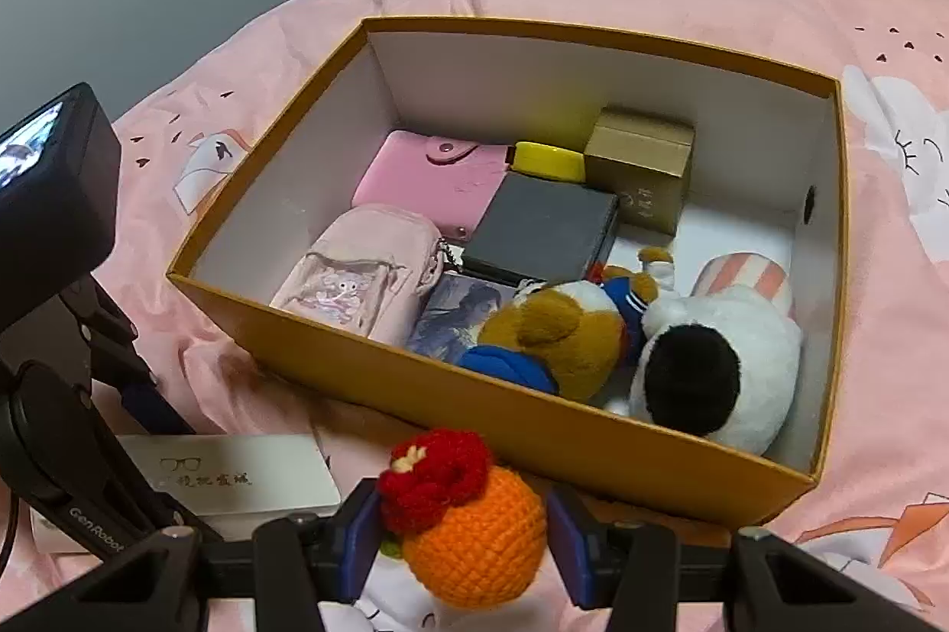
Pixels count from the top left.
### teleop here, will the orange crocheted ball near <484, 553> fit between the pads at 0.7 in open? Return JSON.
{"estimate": false}

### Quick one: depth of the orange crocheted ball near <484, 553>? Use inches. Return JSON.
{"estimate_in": 4.8}

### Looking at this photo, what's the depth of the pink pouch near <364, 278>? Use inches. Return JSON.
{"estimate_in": 12.7}

